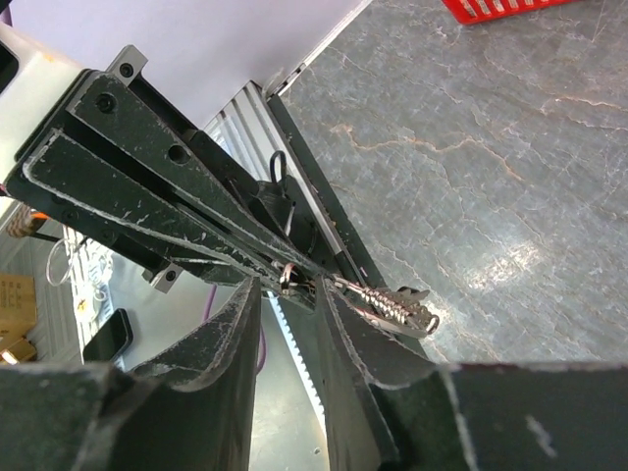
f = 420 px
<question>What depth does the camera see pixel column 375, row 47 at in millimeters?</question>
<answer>About 588 mm.</answer>
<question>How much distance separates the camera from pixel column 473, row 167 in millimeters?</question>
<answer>It's 477 mm away.</answer>
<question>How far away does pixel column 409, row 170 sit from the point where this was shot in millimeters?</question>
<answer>520 mm or so.</answer>
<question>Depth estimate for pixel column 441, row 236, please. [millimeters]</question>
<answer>About 480 mm.</answer>
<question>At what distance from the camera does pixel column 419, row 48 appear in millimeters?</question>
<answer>Somewhere near 549 mm.</answer>
